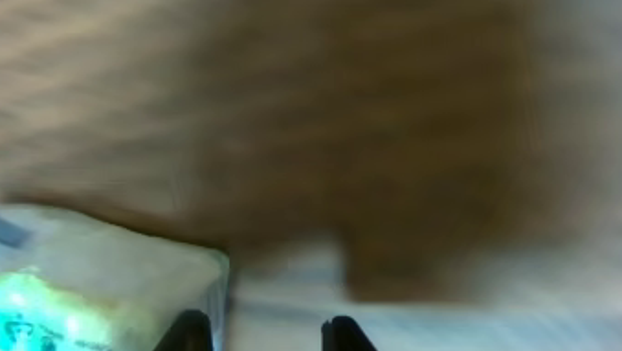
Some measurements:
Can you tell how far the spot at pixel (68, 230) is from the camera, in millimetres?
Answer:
approx. 111 mm
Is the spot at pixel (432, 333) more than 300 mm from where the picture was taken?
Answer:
no
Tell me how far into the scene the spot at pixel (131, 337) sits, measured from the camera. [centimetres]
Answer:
approx. 9.2 cm
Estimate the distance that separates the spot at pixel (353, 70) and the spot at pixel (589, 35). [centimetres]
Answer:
approx. 3.6 cm
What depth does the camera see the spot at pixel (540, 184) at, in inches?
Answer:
approx. 3.9 in
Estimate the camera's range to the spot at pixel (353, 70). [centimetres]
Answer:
approx. 9.8 cm
